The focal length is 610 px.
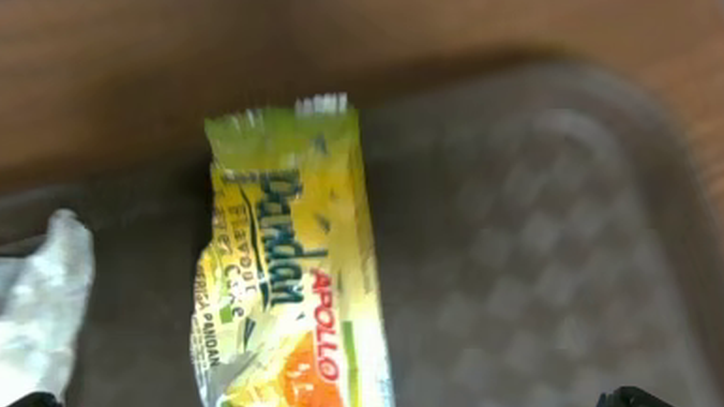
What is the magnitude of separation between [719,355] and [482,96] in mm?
119

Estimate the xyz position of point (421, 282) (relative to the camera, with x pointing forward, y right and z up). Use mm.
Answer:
(199, 19, -26)

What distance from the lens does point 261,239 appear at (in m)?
0.176

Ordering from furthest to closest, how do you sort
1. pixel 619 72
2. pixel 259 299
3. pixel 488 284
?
pixel 619 72, pixel 488 284, pixel 259 299

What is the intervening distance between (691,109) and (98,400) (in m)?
0.225

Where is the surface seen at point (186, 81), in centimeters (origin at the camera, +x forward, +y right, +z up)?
(19.8, -5.8, 4.0)

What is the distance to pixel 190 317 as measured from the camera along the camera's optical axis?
18.5 cm

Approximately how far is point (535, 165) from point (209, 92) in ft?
0.371

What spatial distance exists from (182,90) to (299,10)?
1.92 inches

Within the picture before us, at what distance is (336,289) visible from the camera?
6.88 inches

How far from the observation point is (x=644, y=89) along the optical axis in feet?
0.739

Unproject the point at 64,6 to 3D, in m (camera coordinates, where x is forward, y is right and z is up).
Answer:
(0.196, -0.099, 0.065)

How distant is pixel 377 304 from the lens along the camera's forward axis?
17.7cm

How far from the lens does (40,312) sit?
16.4 centimetres

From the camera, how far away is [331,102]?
0.183 metres

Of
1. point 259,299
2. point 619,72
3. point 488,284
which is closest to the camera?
point 259,299

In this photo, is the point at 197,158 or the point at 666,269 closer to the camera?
the point at 197,158

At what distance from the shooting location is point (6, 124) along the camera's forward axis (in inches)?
7.36

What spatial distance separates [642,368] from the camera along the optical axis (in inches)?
8.13

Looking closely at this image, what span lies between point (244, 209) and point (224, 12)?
7.3 centimetres

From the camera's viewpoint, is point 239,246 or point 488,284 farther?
point 488,284

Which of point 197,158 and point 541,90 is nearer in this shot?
point 197,158

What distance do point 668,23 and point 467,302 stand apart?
13.1 centimetres
